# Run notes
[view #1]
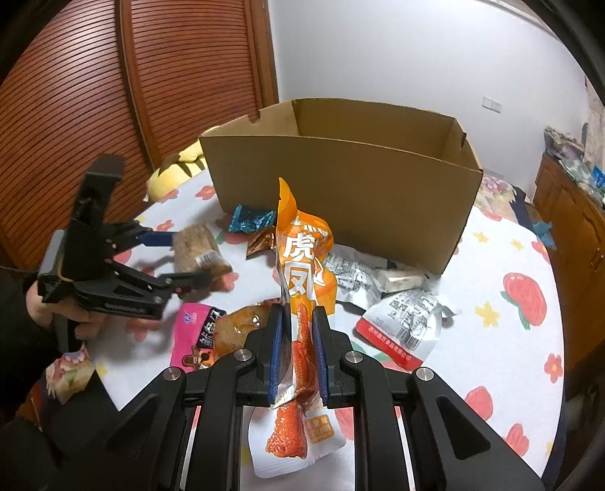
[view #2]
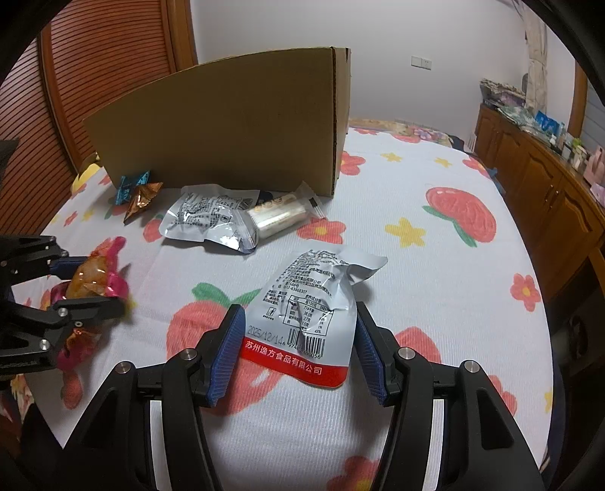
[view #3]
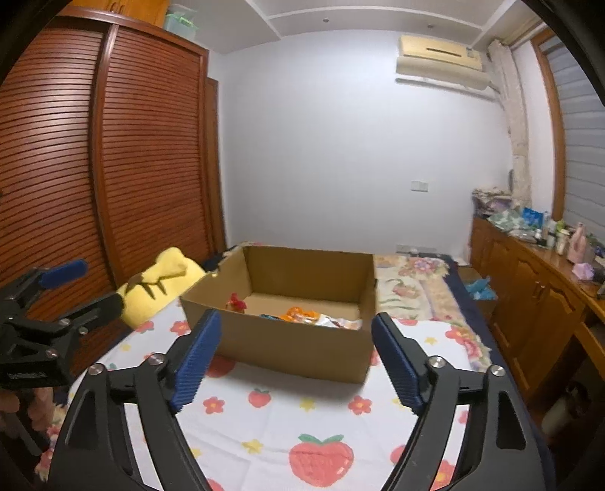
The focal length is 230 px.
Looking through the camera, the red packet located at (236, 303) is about 38.6 cm away.
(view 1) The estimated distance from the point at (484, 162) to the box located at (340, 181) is 208.1 cm.
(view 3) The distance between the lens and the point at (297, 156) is 203.4 cm.
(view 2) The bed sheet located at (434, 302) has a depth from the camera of 12.3 cm.
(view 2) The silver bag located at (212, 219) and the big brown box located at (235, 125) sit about 7.5 cm from each other.
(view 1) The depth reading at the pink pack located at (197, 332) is 16.8 cm.
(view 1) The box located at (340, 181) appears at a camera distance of 19.8 cm.
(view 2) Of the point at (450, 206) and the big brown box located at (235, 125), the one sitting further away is the point at (450, 206).
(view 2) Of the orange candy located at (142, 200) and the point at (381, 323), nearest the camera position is the point at (381, 323).
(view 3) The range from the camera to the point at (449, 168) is 165.3 cm.
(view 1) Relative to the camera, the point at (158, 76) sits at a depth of 57.9 cm.
